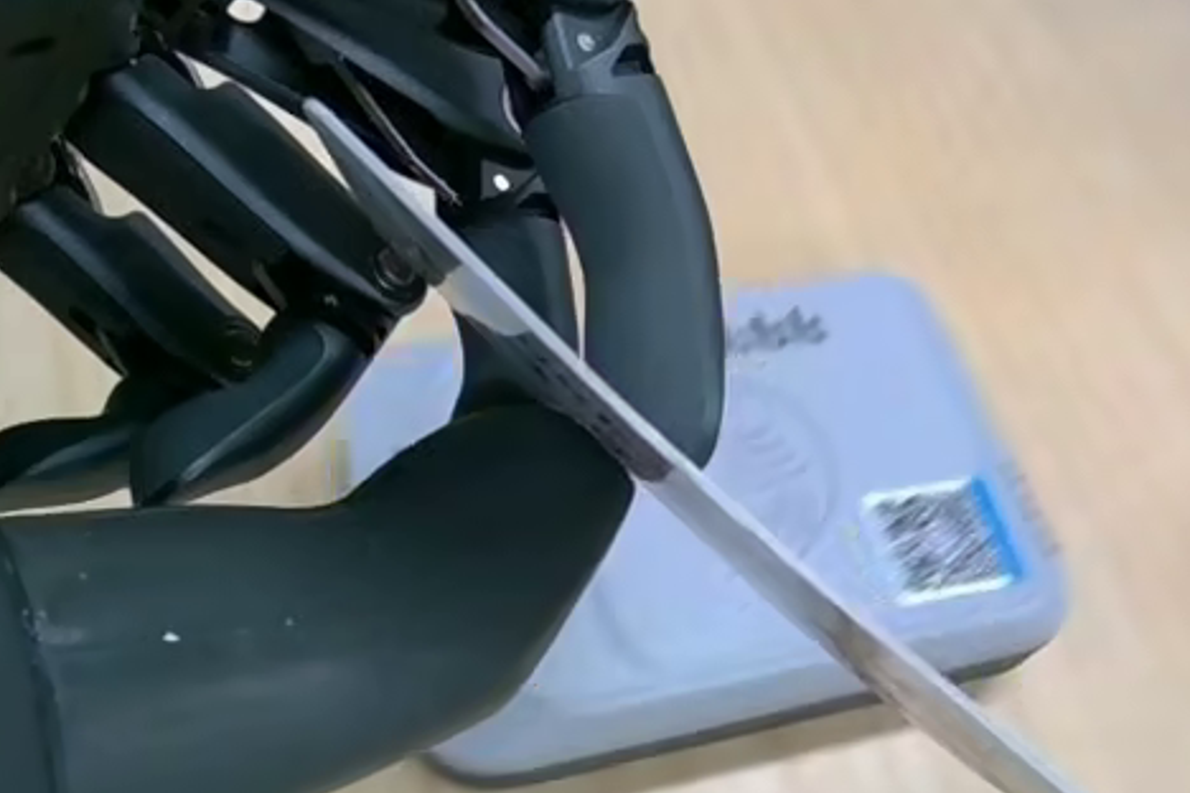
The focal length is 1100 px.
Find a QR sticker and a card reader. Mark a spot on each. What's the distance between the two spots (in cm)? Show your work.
QR sticker: pixel (931, 519), depth ≈ 18.7 cm
Card reader: pixel (865, 466), depth ≈ 19.2 cm
Difference in the image plane ≈ 1.4 cm
Depth difference = 19.2 - 18.7 = 0.5 cm
Total distance = √(difference in the image plane² + depth difference²) = √(1.4² + 0.5²) = 1.5 cm
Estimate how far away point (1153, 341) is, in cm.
24.5
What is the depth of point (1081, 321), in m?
0.246
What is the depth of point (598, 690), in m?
0.169
